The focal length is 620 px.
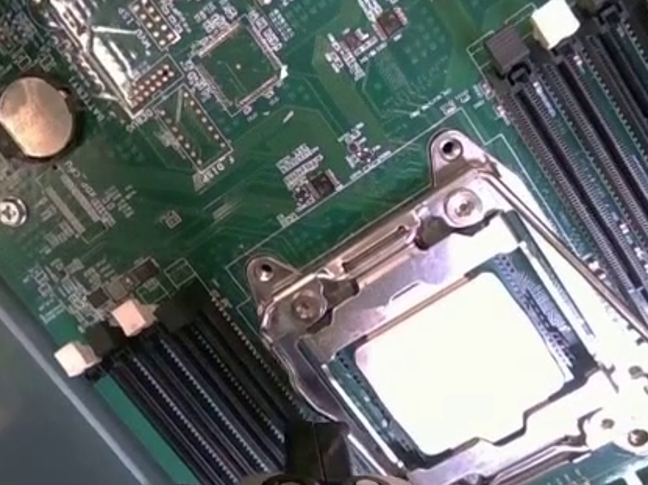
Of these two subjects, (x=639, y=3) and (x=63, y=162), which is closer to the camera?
(x=639, y=3)

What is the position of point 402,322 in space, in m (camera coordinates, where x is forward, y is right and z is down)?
(0.157, 0.019, 0.020)

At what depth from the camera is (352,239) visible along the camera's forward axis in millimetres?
159

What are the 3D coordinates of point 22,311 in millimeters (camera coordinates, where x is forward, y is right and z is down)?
(167, -85, 19)

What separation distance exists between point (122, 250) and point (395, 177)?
0.075 m

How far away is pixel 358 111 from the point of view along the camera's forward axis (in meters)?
0.151

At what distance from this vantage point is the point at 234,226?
0.524 ft

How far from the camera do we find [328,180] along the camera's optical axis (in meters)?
0.155

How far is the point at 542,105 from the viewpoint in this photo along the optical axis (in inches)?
5.74

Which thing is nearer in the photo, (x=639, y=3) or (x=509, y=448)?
(x=639, y=3)

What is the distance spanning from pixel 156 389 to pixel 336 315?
57 mm

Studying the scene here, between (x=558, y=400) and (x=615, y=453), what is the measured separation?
28 mm

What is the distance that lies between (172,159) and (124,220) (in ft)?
0.071

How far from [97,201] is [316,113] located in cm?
6.2

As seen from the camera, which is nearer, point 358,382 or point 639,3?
point 639,3

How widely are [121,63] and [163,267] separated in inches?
2.12

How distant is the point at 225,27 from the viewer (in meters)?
0.146

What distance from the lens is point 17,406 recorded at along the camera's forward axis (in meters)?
0.165

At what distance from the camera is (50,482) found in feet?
0.559

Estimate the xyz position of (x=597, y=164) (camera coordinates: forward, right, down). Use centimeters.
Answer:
(15.0, 6.4, -1.8)

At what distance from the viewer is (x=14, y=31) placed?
147 mm
